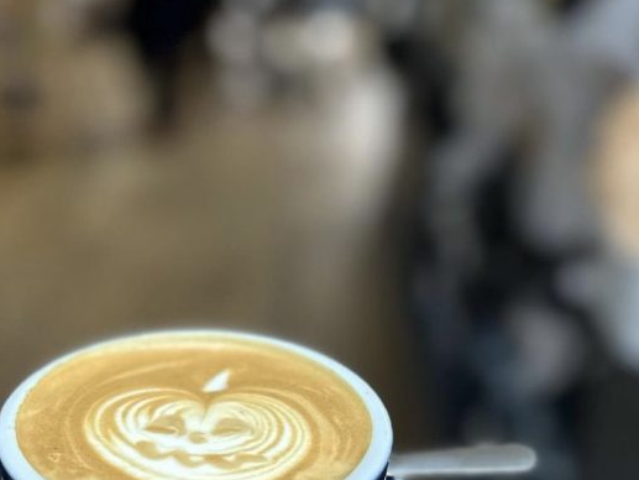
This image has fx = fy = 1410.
Please report the distance between the lens and the metal spoon at (465, 462).
[1] 87.2 cm
[2] 42.1 cm
2
